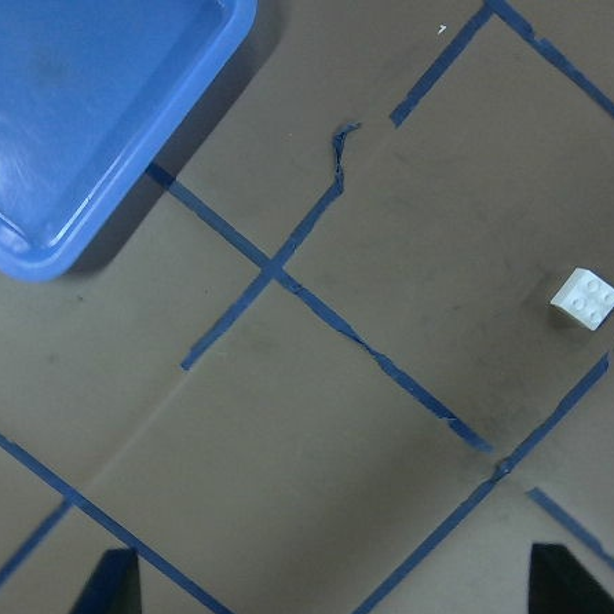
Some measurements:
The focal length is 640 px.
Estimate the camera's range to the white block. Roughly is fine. The white block sits about 0.45 metres away.
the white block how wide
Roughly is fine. About 0.04 metres across.
